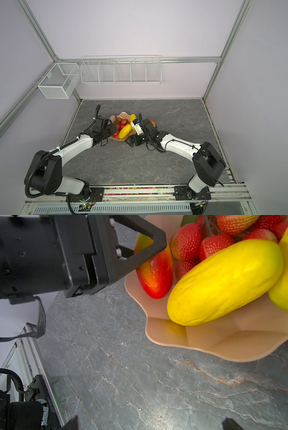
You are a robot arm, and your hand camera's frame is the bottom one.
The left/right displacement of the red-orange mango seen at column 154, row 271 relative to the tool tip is 0.008 metres right.
